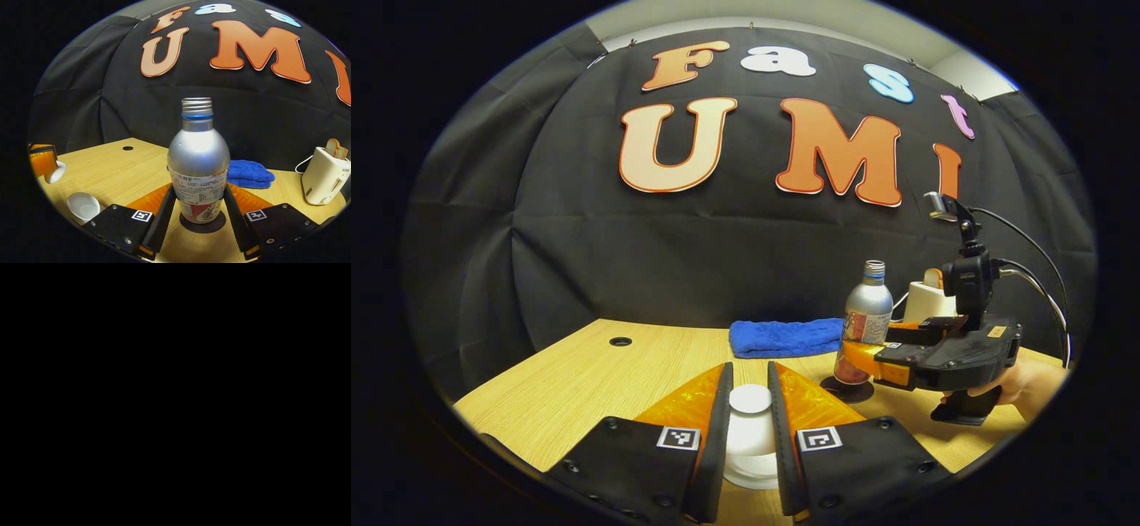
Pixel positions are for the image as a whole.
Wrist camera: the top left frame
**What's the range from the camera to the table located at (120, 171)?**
Approximately 30.1 centimeters.

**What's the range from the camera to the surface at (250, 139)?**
Approximately 31.4 centimeters.

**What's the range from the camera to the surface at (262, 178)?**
Approximately 21.7 centimeters.

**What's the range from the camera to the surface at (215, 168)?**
Approximately 7.5 centimeters.

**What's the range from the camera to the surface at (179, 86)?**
Approximately 39.1 centimeters.

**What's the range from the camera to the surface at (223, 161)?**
Approximately 7.8 centimeters.

